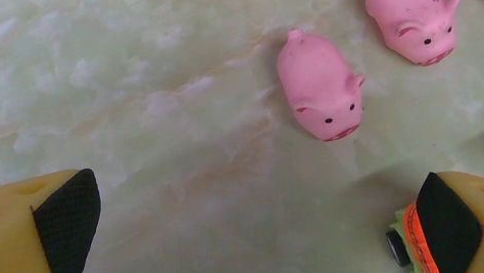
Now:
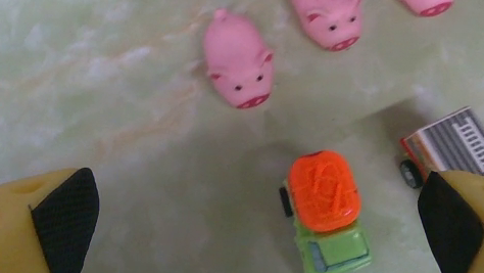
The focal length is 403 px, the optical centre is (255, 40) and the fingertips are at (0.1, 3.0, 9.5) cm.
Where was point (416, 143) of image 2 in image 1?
out of view
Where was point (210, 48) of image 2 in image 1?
[291, 77]
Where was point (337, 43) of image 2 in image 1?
[432, 57]
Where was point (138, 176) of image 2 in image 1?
[219, 226]
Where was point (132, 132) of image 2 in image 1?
[204, 175]
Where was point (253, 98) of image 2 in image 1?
[345, 130]
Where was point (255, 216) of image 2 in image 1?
[361, 265]
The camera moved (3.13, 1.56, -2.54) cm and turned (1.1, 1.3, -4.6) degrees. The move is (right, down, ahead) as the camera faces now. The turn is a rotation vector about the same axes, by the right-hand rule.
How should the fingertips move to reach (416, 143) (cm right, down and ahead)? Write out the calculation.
Same point in image 1: out of view, so can't triangulate
Depth by eye ~ 16.5 cm
Right of the camera = (x - centre x) * depth / focal length = (416 - 255) * 16.5 / 403 = 6.6 cm
Down from the camera = (y - centre y) * depth / focal length = (143 - 40) * 16.5 / 403 = 4.2 cm
From the fingertips = (right, down, depth) - fingertips = (6.6, 4.2, 16.5) - (0.1, 3.0, 9.5) = (6.5, 1.2, 7.0) cm
Is that point where the fingertips would close? no
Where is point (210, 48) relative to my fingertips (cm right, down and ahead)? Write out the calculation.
Same point in image 1: (291, 77)
Lens distortion: small
With the camera's turn undone = (291, 77) rotated by (-1.1, -1.3, 4.6) degrees = (278, 87)
Shift in x = 278 - 210 = 68 px
Pixels from centre = 278 - 255 = 23 px
Depth = (focal length * move right - pixels from centre * move ahead) / shift = (403 * 3.13 - 23 * (-2.54)) / 68 = (1261.39 - (-58.42)) / 68 = 1319.81 / 68 = 19.4 cm
Right of the camera = (x - centre x) * depth / focal length = (210 - 255) * 19.4 / 403 = -2.2 cm
Down from the camera = (y - centre y) * depth / focal length = (48 - 40) * 19.4 / 403 = 0.4 cm
From the fingertips = (right, down, depth) - fingertips = (-2.2, 0.4, 19.4) - (0.1, 3.0, 9.5) = (-2.3, -2.6, 9.9) cm
Is that point where the fingertips would close? no
